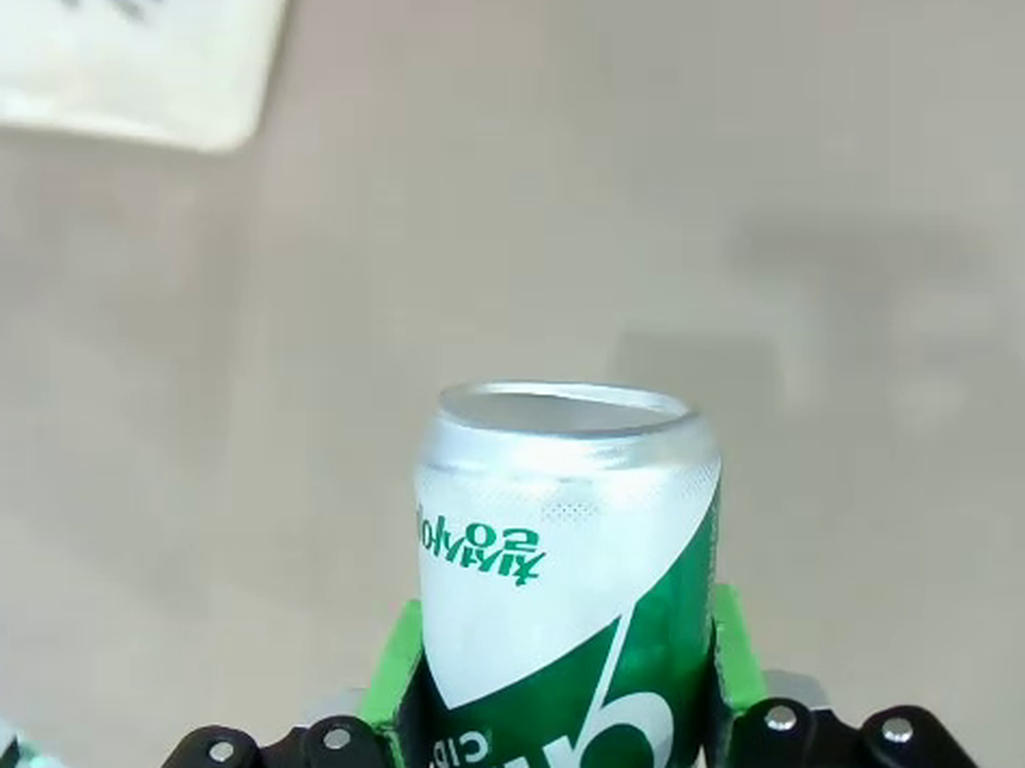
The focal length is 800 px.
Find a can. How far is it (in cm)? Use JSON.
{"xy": [570, 497], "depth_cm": 10.9}
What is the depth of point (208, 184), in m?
0.297
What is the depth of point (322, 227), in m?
0.286
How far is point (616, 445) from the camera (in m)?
0.110
